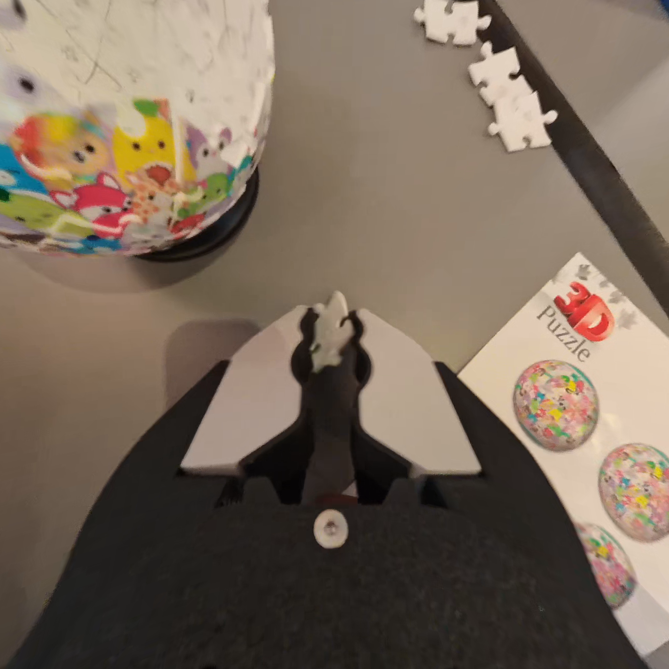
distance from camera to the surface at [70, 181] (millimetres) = 64
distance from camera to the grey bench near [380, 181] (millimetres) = 154
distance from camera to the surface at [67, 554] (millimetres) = 130
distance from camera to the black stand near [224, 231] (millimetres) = 142
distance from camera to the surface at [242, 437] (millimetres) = 68
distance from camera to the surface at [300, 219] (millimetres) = 151
